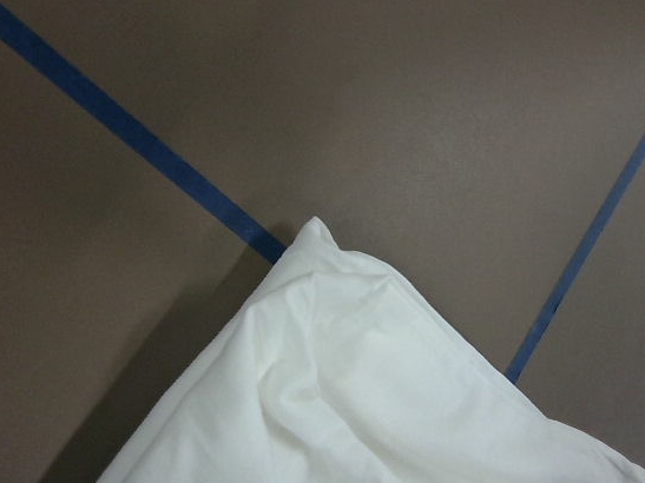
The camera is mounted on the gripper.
The distance from the camera to the surface at column 12, row 462 is 0.205m.
The distance separating the surface at column 12, row 462 and the surface at column 261, row 343 is roughly 0.100m.
As far as I can tell, the surface at column 492, row 216 is 0.290m from the camera.
Looking at the surface at column 452, row 5 and the surface at column 261, row 343, the one further back is the surface at column 452, row 5.
In camera coordinates, the surface at column 5, row 247 has a depth of 0.204m.
